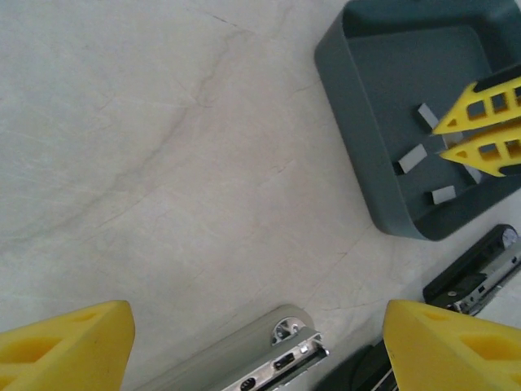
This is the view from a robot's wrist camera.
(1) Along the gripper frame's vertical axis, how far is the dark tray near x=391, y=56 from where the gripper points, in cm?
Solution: It's 6.0 centimetres up.
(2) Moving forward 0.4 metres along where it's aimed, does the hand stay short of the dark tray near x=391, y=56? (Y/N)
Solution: N
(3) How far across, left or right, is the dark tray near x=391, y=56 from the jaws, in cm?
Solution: Looks like 12.6 centimetres right.
